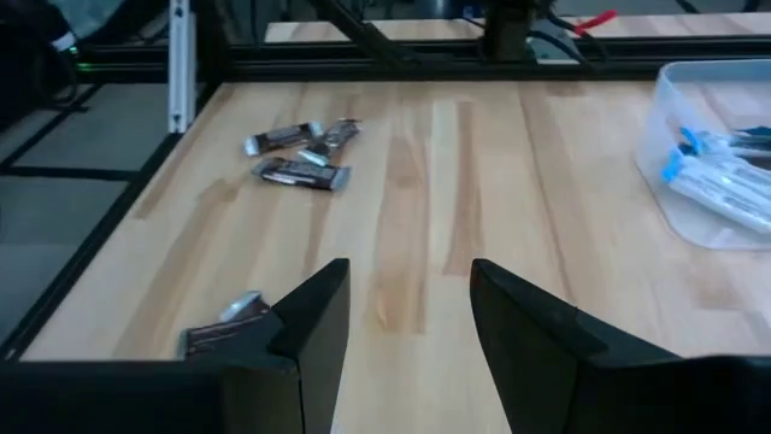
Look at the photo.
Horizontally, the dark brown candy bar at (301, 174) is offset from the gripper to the left.
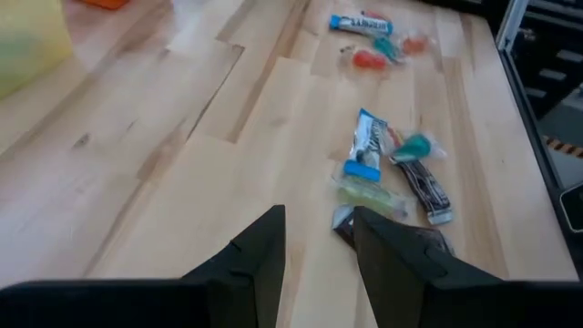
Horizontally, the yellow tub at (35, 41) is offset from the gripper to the left.
